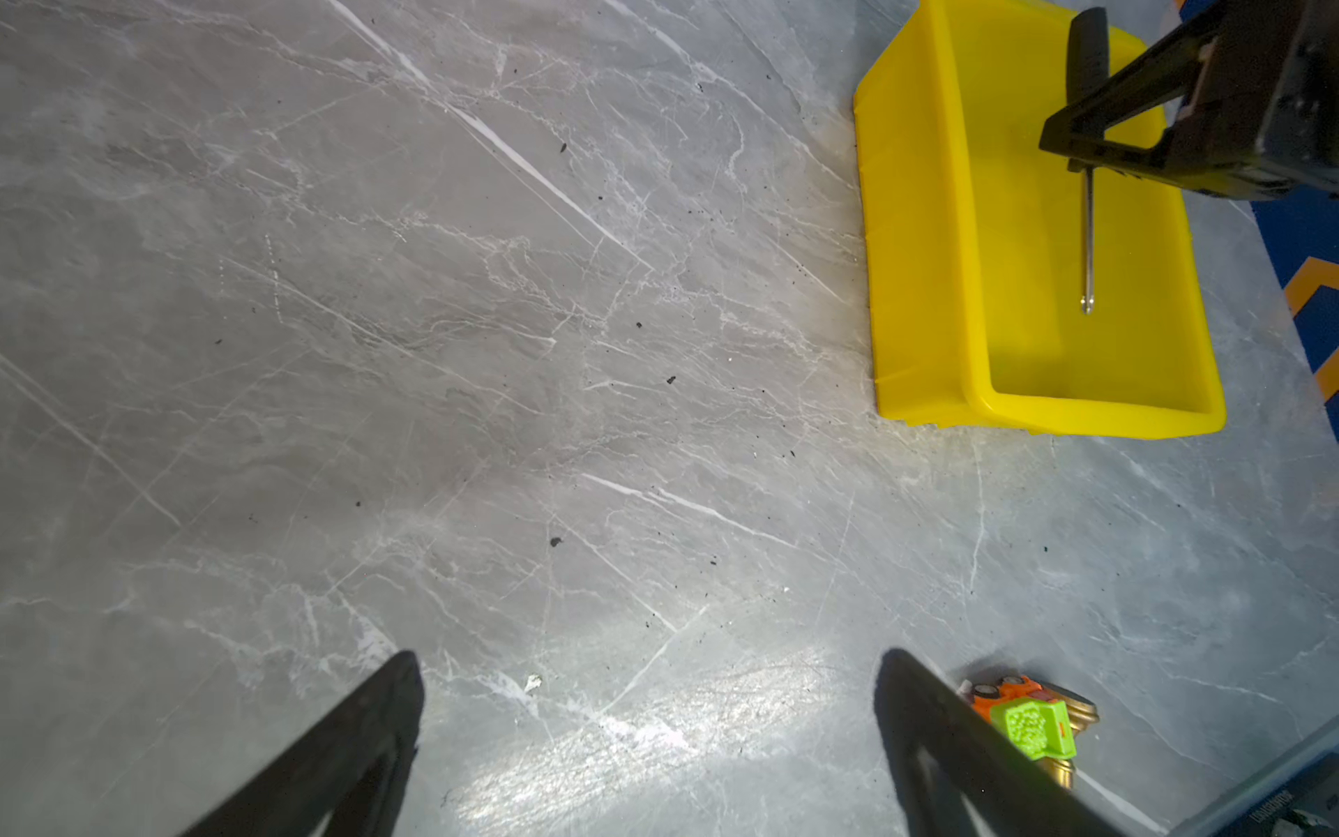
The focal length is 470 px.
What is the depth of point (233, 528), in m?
0.20
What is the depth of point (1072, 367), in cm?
33.3
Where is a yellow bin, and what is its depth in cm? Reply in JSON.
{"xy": [955, 248], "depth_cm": 23.9}
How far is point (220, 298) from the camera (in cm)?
20.8
